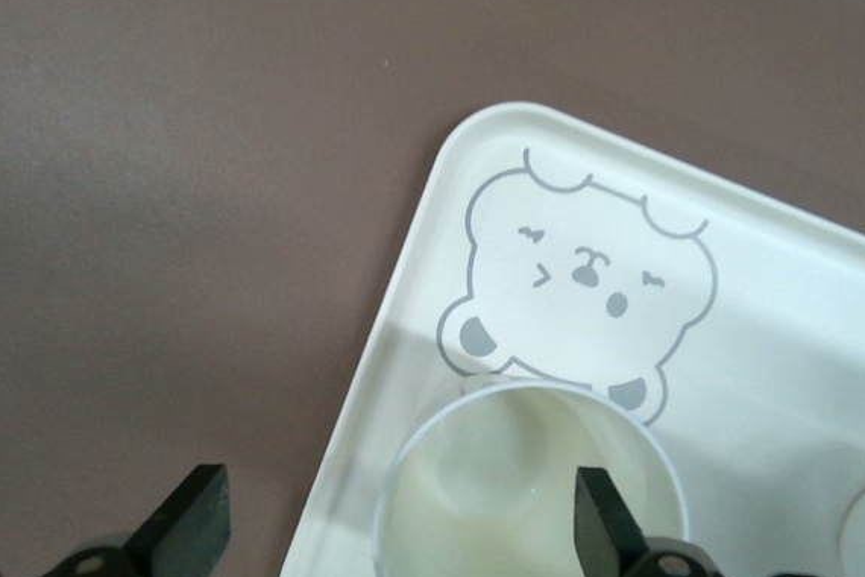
Q1. Robot, how far forward along the gripper's pointing direction is the cup located at 512,513 from your fingertips?
[a] 5.0 cm
[b] 3.5 cm
A1. a

Q2. For the tray located at 798,302, what's the left/right correction for the gripper?
[a] 15.4 cm right
[b] 15.4 cm left
A2. a

Q3. Shift the hand to face the cup located at 512,513: how much over and up or down?
[a] 3.7 cm left; 3.0 cm down
[b] 3.7 cm right; 3.0 cm down
[c] 3.7 cm left; 3.0 cm up
[d] 3.7 cm right; 3.0 cm up
A3. b

Q4. how far forward along the gripper's pointing direction is the tray located at 798,302 relative to the finger tips
[a] 3.4 cm
[b] 7.3 cm
[c] 5.0 cm
[d] 2.3 cm
A4. b

Q5. Am I supposed to move up or down in my camera frame to point at the tray located at 798,302?
[a] down
[b] up
A5. b

